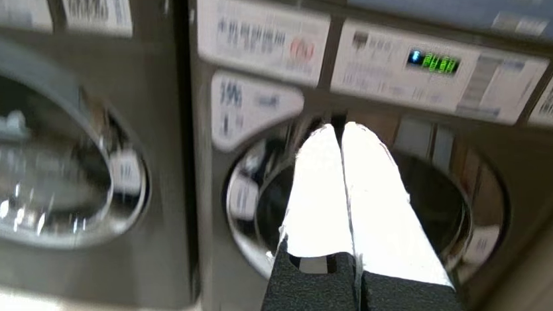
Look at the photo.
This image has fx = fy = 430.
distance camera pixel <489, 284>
About 0.941m.
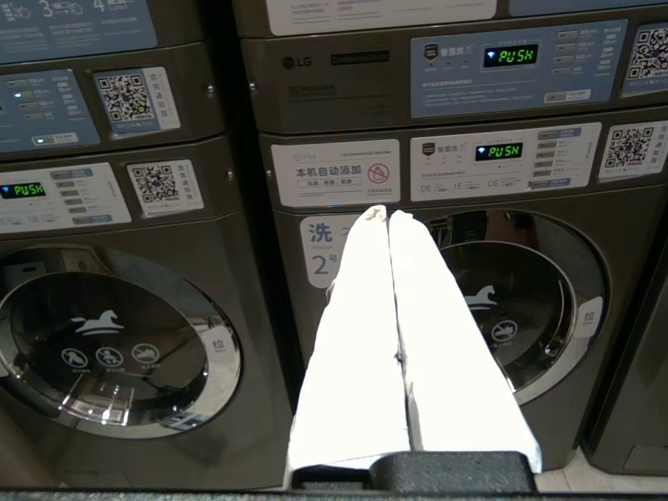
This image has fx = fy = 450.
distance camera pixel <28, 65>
About 0.622m.
